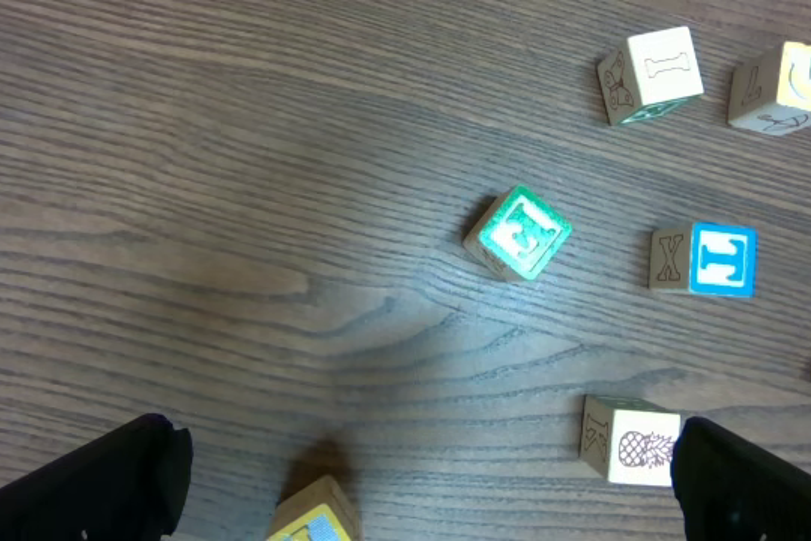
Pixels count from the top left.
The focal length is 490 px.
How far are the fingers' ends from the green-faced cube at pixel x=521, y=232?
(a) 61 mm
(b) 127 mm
(b) 127 mm
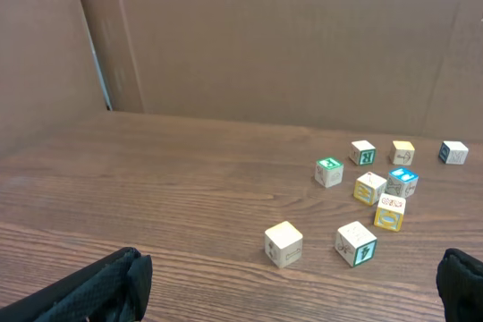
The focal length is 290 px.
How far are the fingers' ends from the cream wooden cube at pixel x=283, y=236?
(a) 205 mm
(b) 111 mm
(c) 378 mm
(a) 205 mm
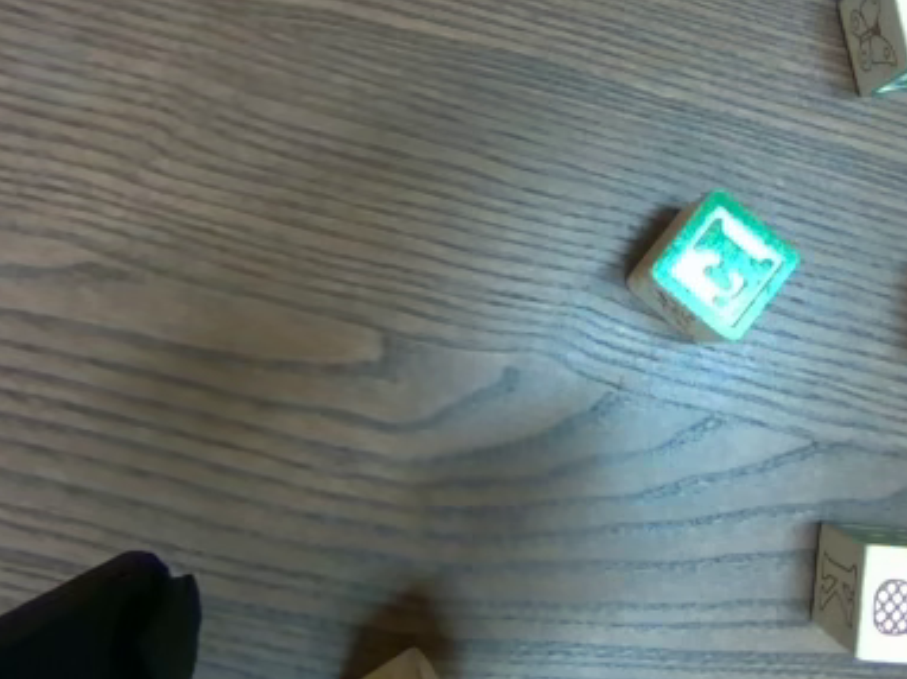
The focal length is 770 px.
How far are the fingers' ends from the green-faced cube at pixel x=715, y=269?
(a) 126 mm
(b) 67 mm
(a) 126 mm
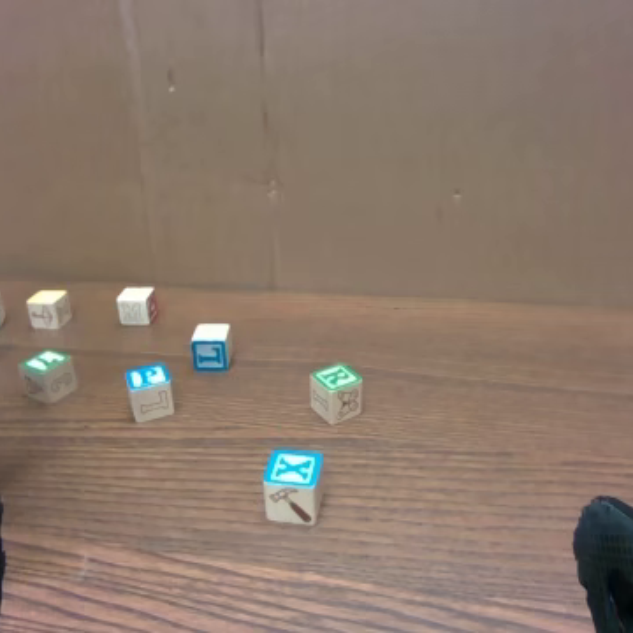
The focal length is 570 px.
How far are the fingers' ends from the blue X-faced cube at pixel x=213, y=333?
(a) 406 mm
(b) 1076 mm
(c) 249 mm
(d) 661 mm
(a) 406 mm
